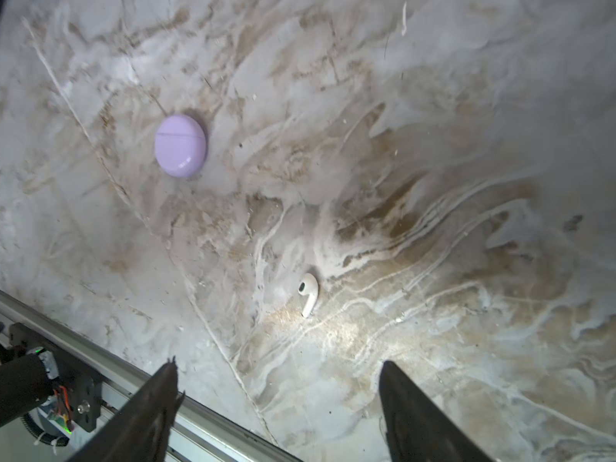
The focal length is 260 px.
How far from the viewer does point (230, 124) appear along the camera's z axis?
0.692 ft

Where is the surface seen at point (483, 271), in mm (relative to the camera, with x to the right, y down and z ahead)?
(102, 22, 167)

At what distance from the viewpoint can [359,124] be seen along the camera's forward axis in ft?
0.595

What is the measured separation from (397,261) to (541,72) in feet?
0.398

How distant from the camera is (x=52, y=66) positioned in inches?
10.99

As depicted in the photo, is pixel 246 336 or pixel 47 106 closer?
pixel 246 336

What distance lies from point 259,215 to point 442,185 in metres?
0.129

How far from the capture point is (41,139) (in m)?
0.295

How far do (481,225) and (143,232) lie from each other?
28.4 cm

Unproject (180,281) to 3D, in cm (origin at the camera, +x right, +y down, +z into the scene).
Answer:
(-12.4, 4.6, 23.8)

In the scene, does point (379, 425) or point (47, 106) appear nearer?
point (379, 425)

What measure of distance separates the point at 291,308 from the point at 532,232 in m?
0.155

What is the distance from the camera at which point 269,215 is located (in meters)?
0.206

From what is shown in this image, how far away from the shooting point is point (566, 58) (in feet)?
0.491

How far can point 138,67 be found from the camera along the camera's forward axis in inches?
9.36

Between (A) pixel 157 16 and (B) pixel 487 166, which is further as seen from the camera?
(A) pixel 157 16

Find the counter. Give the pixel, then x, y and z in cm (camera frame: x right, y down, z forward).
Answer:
(475, 160), at (9.7, -3.9, 16.4)

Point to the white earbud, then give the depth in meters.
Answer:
[308,293], 0.195 meters

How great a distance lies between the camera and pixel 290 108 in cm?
19.5
